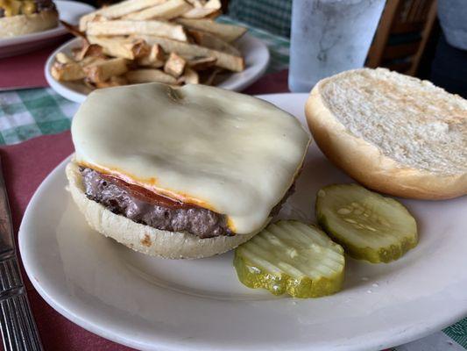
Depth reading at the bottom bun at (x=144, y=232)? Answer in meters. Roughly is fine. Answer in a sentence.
The z-distance from the camera to the bottom bun at (x=144, y=232) is 0.30 m.
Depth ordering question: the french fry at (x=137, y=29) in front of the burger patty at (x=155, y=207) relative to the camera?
No
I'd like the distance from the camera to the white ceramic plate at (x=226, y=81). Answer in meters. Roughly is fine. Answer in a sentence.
The camera sees the white ceramic plate at (x=226, y=81) at a depth of 0.49 m.
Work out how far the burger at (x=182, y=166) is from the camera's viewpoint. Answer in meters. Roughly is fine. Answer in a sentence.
The burger at (x=182, y=166) is at a depth of 0.29 m.
